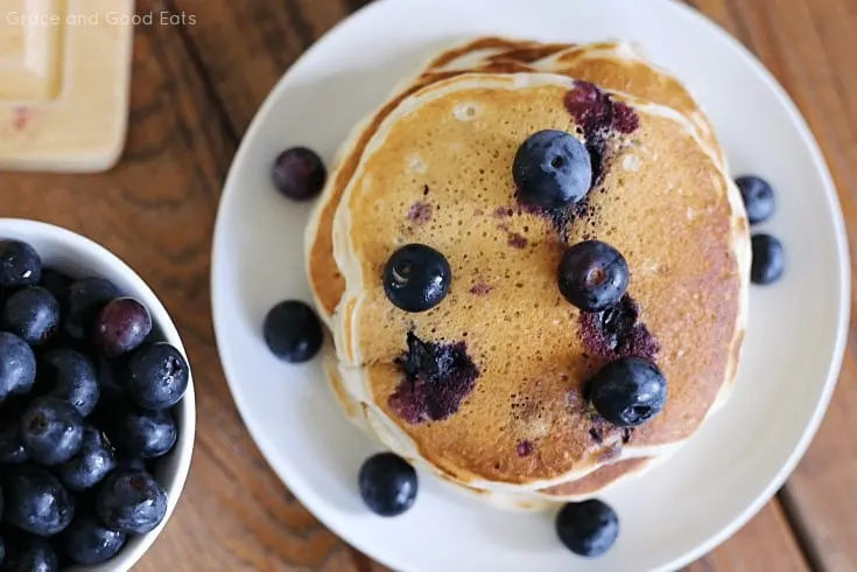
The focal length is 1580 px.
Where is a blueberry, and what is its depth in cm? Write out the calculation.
Location: (629, 391)
Opposite edges: (589, 395), (666, 388)
Span in pixels = √((666 − 589)² + (395 − 388)²) = 77 px
Real span ≈ 1.7 cm
Depth = focal length × real span ÷ span in pixels = 1580 × 1.7 ÷ 77 = 34.9 cm
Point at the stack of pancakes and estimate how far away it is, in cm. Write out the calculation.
Location: (517, 265)
Opposite edges: (485, 496), (580, 44)
Span in pixels = √((580 − 485)² + (496 − 44)²) = 462 px
Real span ≈ 10.6 cm
Depth = focal length × real span ÷ span in pixels = 1580 × 10.6 ÷ 462 = 36.3 cm
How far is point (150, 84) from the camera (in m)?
0.401
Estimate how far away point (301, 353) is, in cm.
37.8
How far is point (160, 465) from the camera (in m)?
0.330
